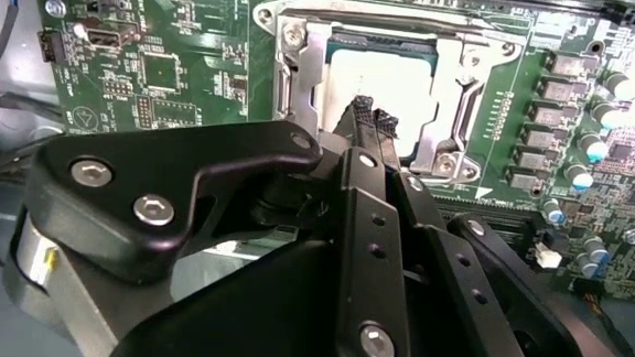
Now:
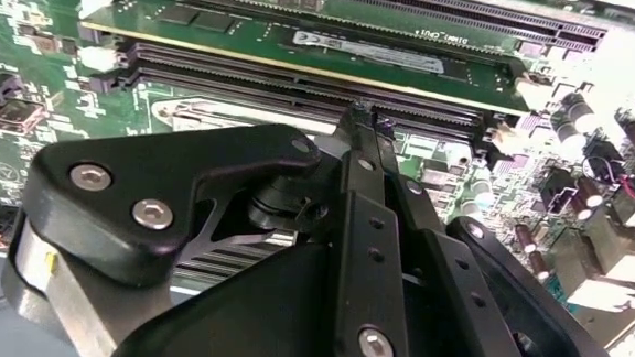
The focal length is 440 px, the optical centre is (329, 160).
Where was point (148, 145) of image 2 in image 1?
on the gripper
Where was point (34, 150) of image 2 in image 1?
[119, 85]
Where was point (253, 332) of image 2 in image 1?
on the gripper
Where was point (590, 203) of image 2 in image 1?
out of view
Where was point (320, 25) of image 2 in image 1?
out of view
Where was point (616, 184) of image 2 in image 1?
out of view
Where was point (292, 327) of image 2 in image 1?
on the gripper
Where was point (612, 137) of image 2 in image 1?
out of view
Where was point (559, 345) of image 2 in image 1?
on the gripper
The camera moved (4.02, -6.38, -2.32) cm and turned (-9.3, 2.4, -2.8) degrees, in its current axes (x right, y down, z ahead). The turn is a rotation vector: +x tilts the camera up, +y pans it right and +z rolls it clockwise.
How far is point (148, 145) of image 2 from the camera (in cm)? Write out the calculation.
Same point in image 1: it moves with the camera, so can't triangulate
Depth ≈ 8.4 cm
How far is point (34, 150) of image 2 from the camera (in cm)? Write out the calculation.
Same point in image 1: (119, 85)
Lens distortion: small
With the camera's turn undone = (119, 85) rotated by (9.3, -2.4, 2.8) degrees = (92, -5)
Shift in y = -5 − 150 = -155 px
Pixels from centre = -5 − 160 = -165 px
Depth = (focal length × move down − pixels from centre × move ahead) / shift = (440 × (-6.38) − (-165) × (-2.32)) / (-155) = (-2807.2 − 382.8) / (-155) = -3190 / (-155) = 20.6 cm
